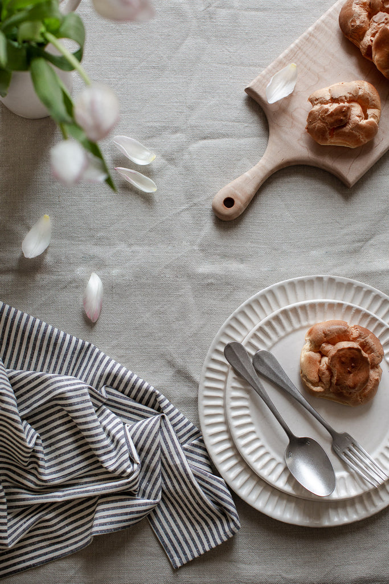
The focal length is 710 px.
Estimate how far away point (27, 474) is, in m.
0.772
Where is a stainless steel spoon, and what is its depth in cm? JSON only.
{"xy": [297, 446], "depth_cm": 77.7}
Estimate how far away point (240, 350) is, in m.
0.784
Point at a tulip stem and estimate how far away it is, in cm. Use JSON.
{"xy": [68, 56], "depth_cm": 57.2}
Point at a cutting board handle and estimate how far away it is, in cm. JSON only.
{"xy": [243, 189], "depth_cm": 80.8}
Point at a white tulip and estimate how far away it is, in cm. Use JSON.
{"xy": [96, 111], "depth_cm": 55.0}
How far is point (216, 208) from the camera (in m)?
0.809
